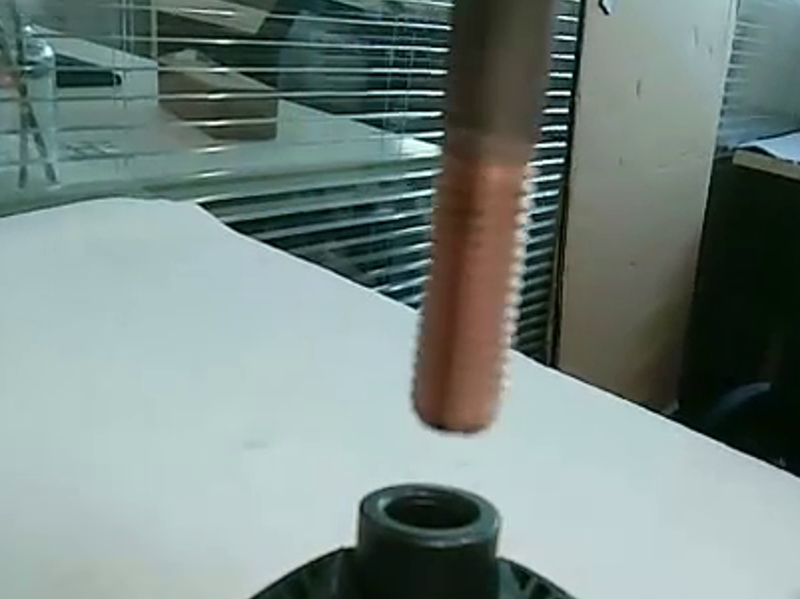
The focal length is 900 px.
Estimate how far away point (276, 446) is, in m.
0.416
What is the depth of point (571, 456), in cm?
44.5
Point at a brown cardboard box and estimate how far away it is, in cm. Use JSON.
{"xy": [228, 106], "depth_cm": 81.9}
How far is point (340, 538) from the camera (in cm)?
36.1
